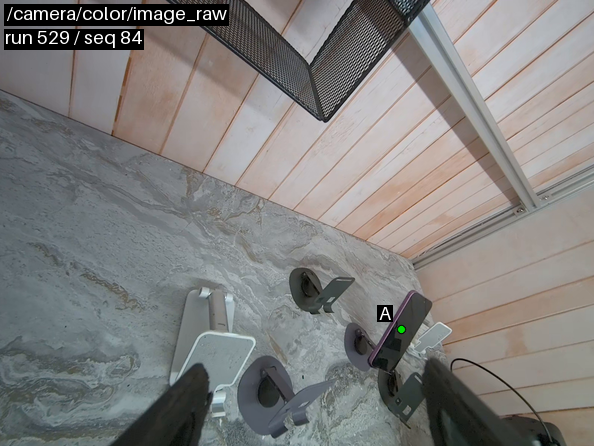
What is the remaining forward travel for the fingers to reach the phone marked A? 0.265 metres
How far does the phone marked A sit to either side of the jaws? right: 0.159 metres
